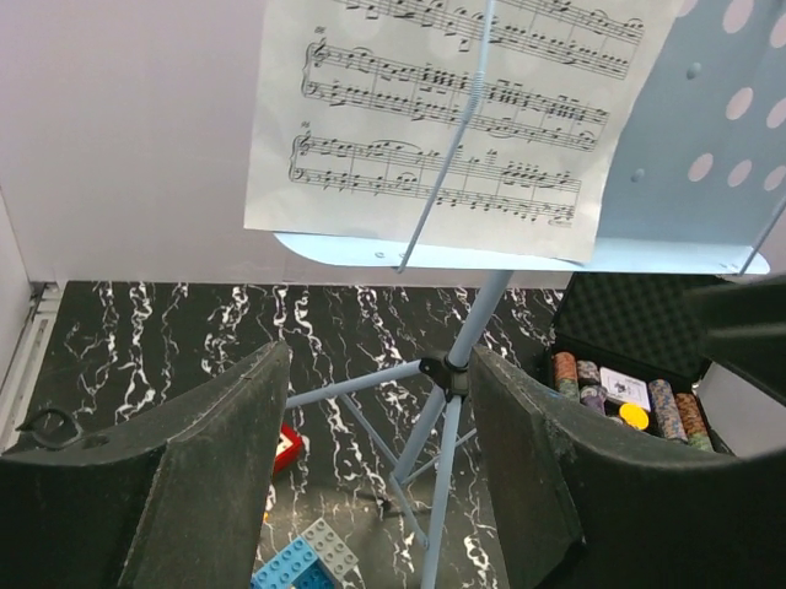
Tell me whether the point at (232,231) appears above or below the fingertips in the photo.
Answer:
above
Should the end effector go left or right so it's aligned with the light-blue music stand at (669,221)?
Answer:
right
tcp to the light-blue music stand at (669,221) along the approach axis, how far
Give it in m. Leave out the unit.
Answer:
0.181
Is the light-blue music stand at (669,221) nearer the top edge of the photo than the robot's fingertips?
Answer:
yes
